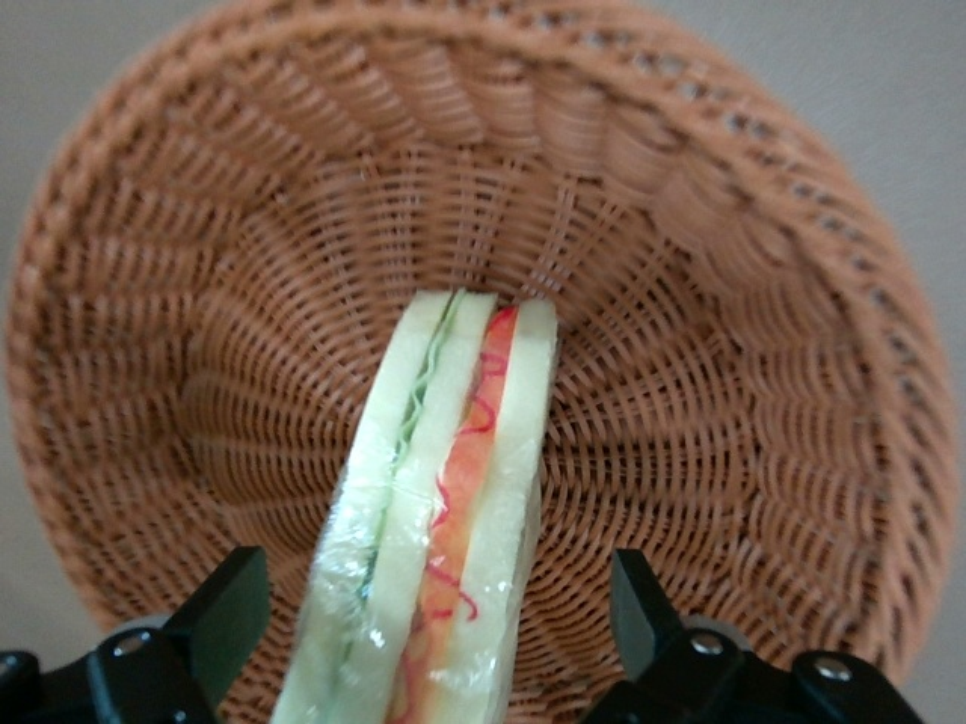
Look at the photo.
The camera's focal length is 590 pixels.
Query: To reach the sandwich @ column 438, row 528, does the reddish-brown wicker basket @ column 726, row 377 need to go left or right, judging by the image?
Result: left
Query: The reddish-brown wicker basket @ column 726, row 377 is the goal: which vertical direction on screen gets the sandwich @ column 438, row 528 there?
Result: up
Query: Is the gripper's fingertip position short of the reddish-brown wicker basket @ column 726, row 377 after moving 1 centimetre forward? Reply YES or NO.
Result: YES
